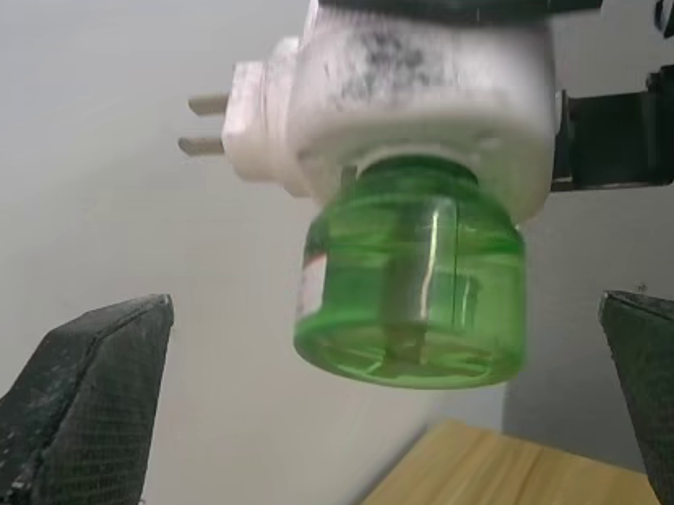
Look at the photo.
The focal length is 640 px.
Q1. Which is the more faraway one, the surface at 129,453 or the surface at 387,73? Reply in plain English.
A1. The surface at 387,73 is more distant.

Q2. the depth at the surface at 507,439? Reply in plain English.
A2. Close to 0.497 m.

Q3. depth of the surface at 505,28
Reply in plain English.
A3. Close to 0.102 m.

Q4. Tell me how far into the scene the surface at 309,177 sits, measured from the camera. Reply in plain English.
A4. Estimated at 0.115 m.

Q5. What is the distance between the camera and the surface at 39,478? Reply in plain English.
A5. Depth: 0.060 m.

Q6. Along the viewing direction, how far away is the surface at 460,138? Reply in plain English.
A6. It's roughly 0.104 m from the lens.

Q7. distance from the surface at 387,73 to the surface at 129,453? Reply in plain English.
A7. About 0.067 m apart.

